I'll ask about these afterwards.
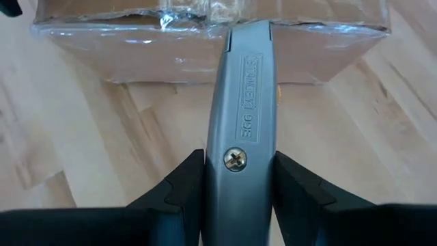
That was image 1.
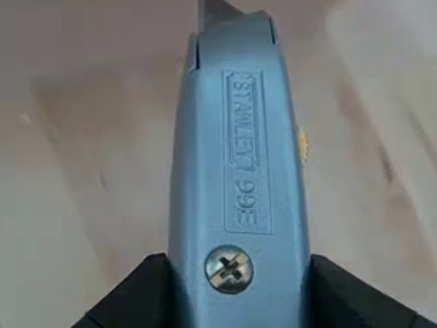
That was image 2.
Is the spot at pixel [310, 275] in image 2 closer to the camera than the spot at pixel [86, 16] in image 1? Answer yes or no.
Yes.
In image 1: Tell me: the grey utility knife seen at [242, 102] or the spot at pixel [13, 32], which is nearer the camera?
The grey utility knife seen at [242, 102].
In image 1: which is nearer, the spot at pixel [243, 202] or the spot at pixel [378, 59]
The spot at pixel [243, 202].
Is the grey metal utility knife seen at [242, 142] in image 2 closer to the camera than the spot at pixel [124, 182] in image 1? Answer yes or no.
Yes.
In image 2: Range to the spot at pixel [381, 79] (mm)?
~217 millimeters.
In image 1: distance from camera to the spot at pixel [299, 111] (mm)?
~209 millimeters.
